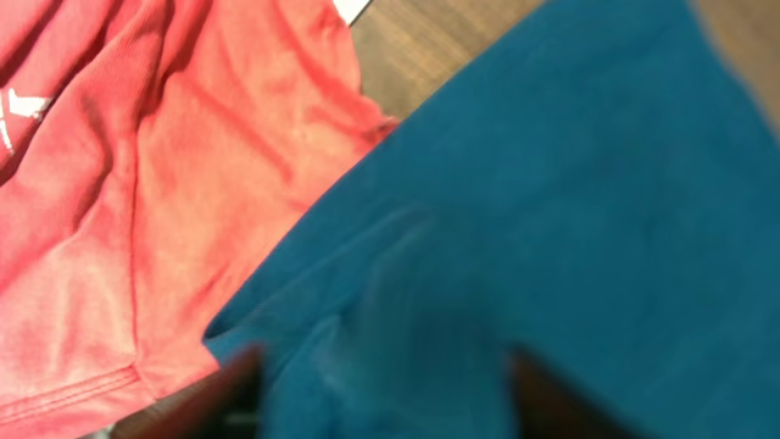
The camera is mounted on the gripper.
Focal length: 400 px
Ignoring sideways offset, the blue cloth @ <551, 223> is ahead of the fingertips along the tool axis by 12 cm.
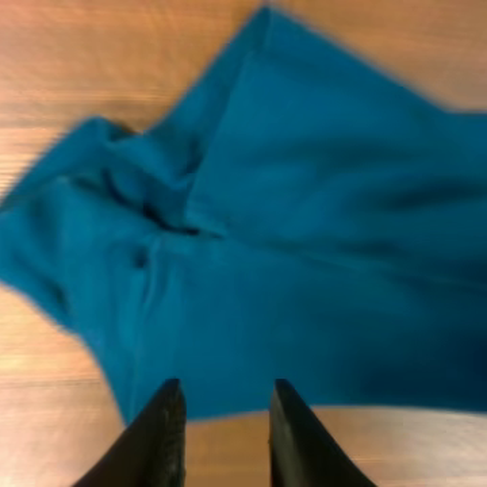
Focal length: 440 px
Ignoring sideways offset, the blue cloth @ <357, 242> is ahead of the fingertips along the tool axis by 17 cm.
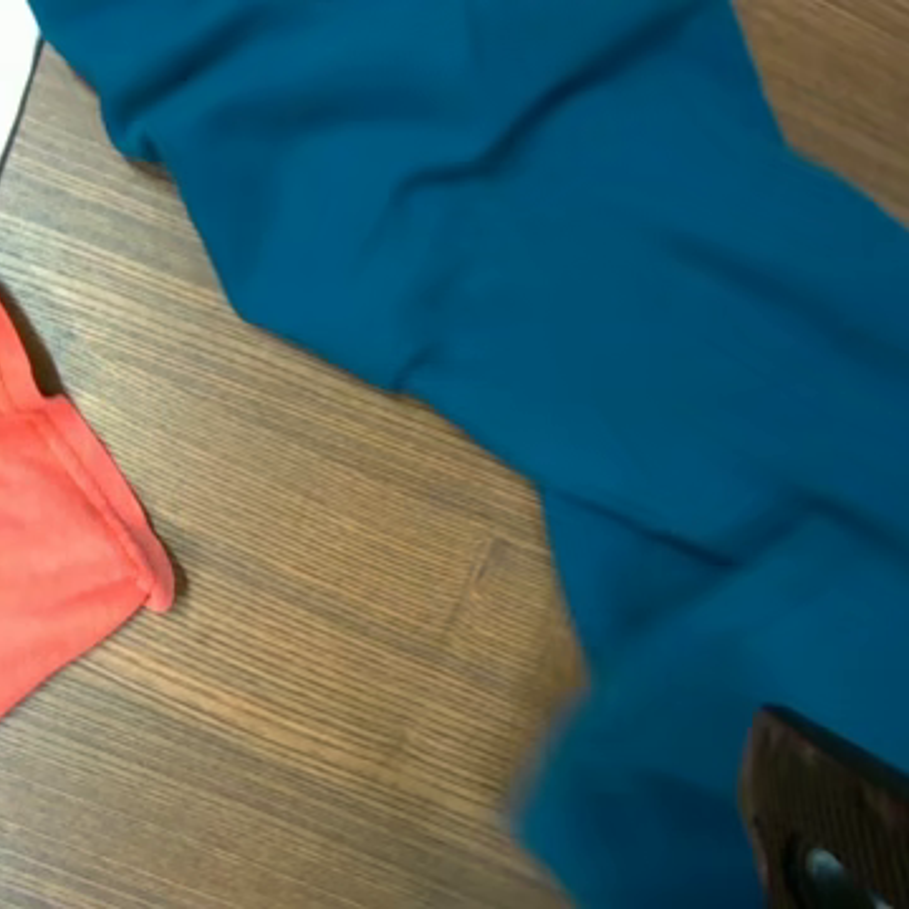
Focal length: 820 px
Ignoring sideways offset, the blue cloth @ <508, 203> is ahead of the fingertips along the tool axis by 24 cm.
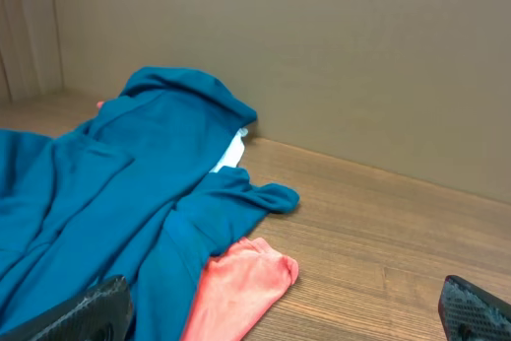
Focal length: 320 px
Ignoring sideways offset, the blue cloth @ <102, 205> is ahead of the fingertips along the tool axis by 19 cm.
